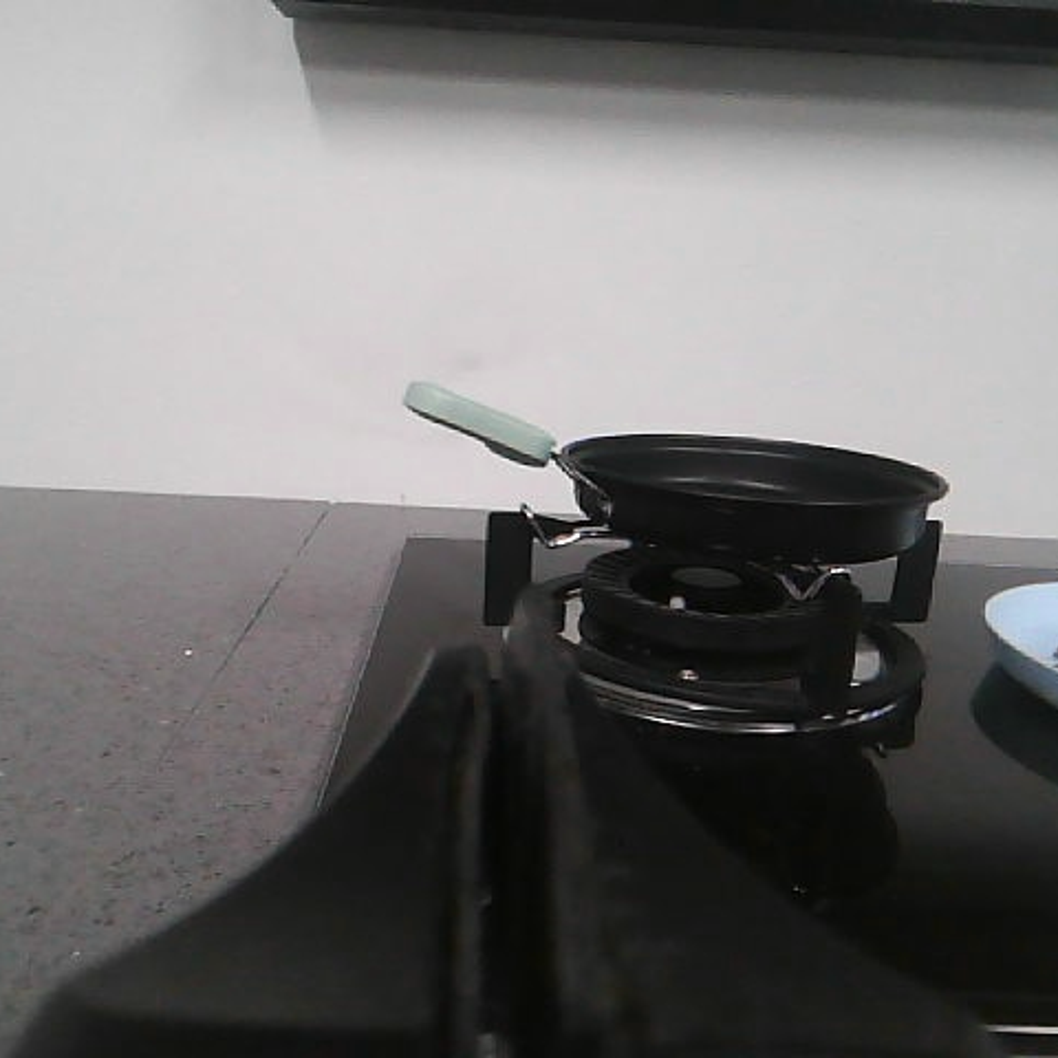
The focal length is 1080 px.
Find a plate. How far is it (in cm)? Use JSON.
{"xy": [1034, 618], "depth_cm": 53.2}
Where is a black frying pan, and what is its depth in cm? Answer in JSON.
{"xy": [821, 523], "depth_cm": 40.5}
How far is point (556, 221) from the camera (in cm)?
71.7
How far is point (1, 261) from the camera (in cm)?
71.8
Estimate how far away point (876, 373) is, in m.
0.743
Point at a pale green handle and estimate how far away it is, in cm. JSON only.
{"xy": [512, 439], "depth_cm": 42.7}
